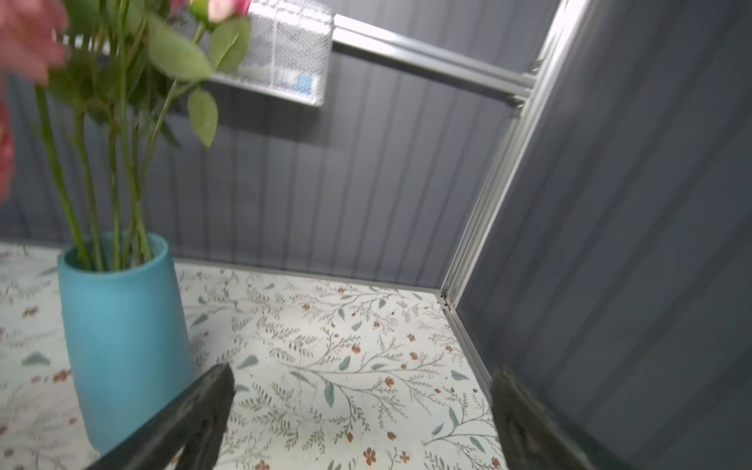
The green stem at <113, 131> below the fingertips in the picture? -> No.
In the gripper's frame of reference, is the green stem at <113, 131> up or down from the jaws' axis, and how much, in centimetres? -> Up by 5.8 centimetres.
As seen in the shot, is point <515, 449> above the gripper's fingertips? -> No.
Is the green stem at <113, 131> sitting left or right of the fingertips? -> Left.
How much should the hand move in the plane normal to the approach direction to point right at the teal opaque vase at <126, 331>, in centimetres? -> Left by 19.9 centimetres / down by 8.0 centimetres.
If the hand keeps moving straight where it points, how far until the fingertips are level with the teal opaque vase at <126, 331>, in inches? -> 3.8 inches.
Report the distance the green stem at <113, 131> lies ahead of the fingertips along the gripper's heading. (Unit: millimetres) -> 174 millimetres.
